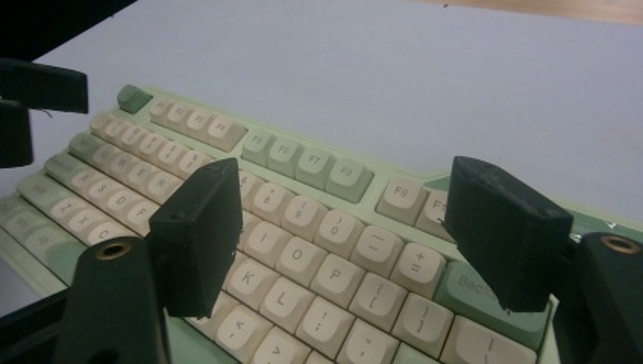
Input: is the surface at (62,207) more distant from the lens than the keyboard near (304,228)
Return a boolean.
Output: true
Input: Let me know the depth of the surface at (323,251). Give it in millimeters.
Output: 145 mm
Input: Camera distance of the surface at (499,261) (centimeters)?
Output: 7.6 cm
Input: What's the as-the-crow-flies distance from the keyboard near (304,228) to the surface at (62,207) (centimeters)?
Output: 14.3 cm
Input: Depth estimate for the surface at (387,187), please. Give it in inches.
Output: 5.9 in
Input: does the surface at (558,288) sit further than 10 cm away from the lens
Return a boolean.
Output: false
